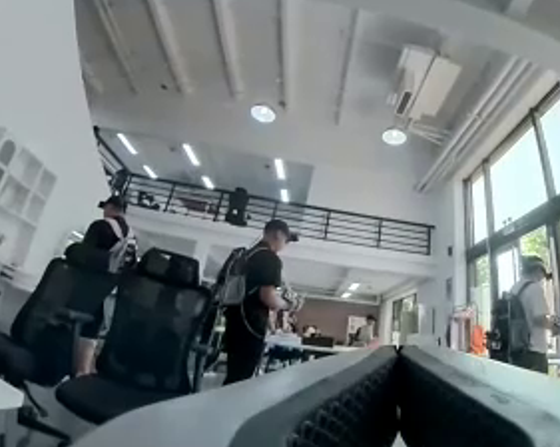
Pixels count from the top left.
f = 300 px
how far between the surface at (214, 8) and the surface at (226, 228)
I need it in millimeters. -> Around 4669 mm.
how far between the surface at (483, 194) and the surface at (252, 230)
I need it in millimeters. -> Around 5178 mm.
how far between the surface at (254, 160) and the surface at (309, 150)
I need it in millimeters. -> Around 1613 mm.
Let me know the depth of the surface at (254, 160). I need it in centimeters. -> Around 838.6 cm.
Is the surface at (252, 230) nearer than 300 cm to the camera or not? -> No.
